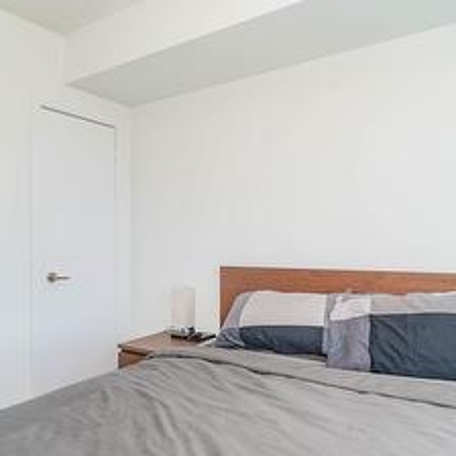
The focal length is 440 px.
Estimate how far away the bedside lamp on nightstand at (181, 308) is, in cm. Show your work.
Endpoints: (183, 285), (183, 336)
Actual size: about 32.6 cm
Apparent size = 336 - 285 = 51 px
Distance = focal length * actual size / apparent size = 440 * 32.6 / 51 = 281.3 cm
